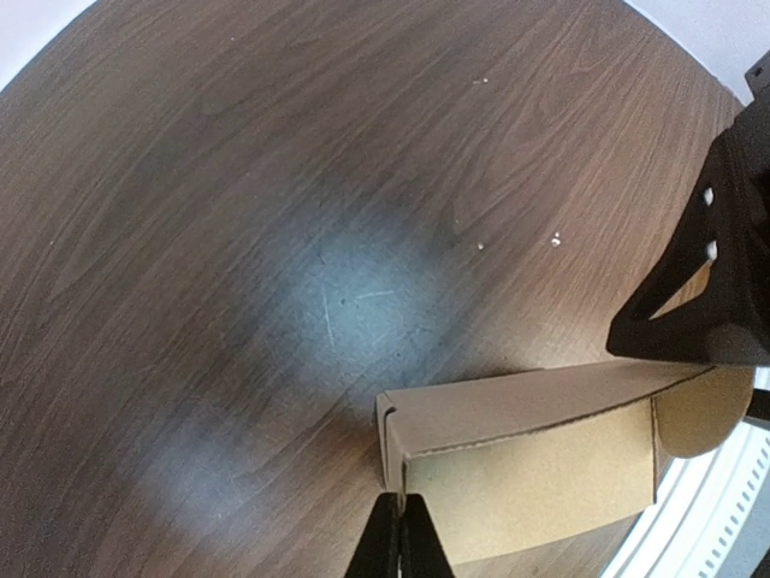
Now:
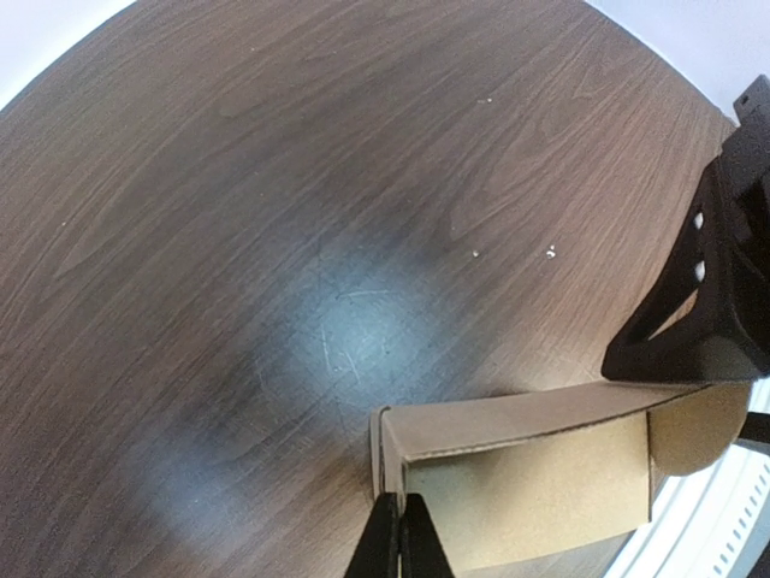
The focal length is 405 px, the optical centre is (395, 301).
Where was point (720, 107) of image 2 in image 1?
[717, 76]
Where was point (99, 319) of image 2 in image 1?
[100, 341]
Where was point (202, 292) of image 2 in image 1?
[204, 305]
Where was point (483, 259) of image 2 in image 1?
[488, 251]
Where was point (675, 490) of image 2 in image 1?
[681, 470]
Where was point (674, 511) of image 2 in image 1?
[679, 491]
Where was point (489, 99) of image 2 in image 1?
[485, 79]
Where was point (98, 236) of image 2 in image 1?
[89, 253]
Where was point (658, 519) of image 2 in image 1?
[665, 500]
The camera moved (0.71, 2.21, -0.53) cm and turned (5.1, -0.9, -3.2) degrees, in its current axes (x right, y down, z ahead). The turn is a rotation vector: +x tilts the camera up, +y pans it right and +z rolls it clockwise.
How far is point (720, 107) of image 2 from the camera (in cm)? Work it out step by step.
In image 1: (717, 76)
Lens distortion: too large to triangulate
Depth by eye ≈ 37.8 cm
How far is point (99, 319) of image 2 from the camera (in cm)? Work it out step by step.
In image 1: (100, 341)
Lens distortion: too large to triangulate
Depth by eye ≈ 22.1 cm
